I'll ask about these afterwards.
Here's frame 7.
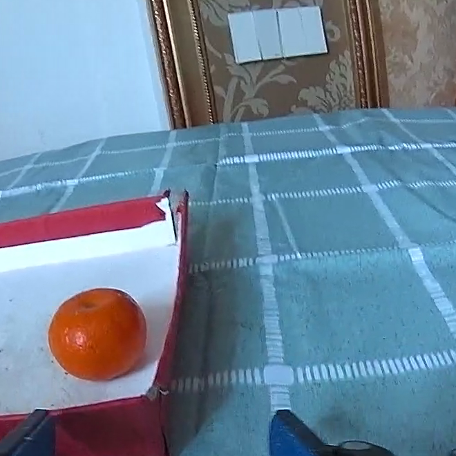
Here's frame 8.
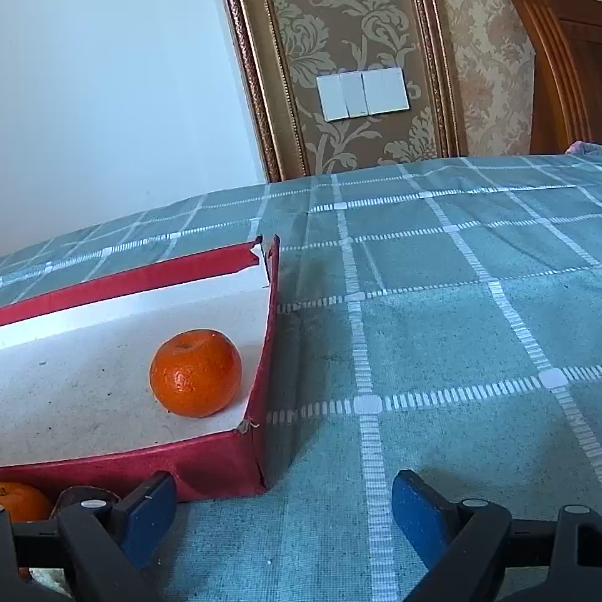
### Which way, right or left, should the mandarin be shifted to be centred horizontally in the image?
Right.

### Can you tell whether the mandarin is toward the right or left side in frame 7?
Left.

